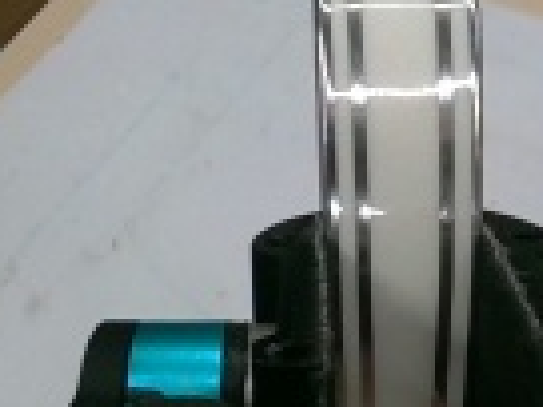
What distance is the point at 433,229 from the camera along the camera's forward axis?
0.088 m

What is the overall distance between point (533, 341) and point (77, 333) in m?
0.385

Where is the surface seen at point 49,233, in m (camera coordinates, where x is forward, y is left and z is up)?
(0.494, 0.124, -0.017)

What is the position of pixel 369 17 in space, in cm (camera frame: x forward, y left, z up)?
(8.8, -1.0, 1.9)

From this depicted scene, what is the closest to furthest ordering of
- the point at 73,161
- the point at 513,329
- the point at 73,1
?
the point at 513,329, the point at 73,161, the point at 73,1

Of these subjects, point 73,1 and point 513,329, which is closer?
point 513,329

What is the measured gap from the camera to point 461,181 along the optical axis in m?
0.088

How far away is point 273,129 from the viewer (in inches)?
17.74

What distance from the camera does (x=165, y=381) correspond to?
0.264ft

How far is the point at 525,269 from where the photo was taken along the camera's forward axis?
85 mm

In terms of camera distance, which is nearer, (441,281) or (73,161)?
(441,281)

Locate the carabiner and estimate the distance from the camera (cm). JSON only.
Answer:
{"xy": [397, 277], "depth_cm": 8.9}

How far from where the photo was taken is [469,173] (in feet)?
0.289

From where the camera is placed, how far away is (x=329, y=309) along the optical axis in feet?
0.287

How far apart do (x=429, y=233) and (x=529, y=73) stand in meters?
0.324

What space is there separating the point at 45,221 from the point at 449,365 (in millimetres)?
436

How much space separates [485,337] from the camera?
89mm
